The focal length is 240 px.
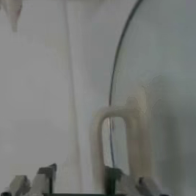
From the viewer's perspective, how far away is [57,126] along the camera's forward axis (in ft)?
1.953

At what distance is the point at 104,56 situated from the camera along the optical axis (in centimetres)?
36.6

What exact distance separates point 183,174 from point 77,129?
1.326 ft

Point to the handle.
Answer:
[121, 141]

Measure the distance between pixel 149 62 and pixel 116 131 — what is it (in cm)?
13.0

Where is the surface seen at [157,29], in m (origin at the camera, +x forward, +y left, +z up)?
(0.226, -0.052, 0.060)

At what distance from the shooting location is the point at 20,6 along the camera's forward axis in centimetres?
25.4

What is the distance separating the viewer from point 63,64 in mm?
602

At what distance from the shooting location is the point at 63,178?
1.953 ft

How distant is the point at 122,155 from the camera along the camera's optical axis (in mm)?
331

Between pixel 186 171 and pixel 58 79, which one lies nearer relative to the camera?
pixel 186 171

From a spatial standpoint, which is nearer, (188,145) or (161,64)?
(188,145)

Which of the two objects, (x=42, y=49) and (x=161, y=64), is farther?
(x=42, y=49)

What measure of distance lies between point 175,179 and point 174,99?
7.5cm

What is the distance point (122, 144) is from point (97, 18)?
0.195 meters

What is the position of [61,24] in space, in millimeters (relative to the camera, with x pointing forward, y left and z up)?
(605, 93, 182)

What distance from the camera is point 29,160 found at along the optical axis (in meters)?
0.576

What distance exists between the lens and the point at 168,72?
22.0 centimetres
